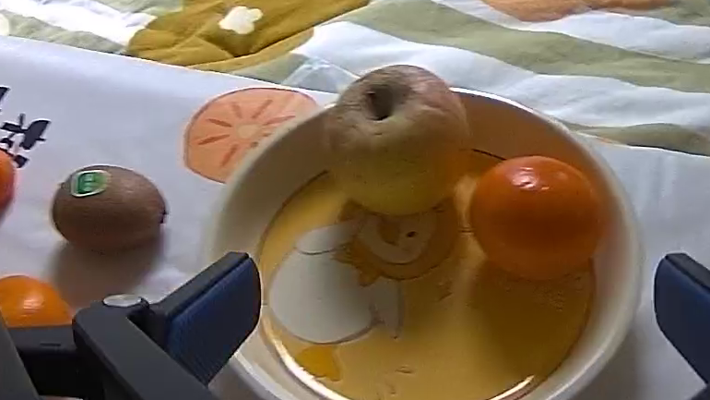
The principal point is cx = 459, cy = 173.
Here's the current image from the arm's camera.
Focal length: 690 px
in camera coordinates (x right, y down, z forward), what is the position of the yellowish apple? use centimetres.
=> (-2.4, 2.2, 30.8)
Could you estimate the x, y, z coordinates of the kiwi relative to the camera? I'd like them in centimetres, and the axes are x right, y down, z forward.
=> (-17.5, 5.5, 31.8)
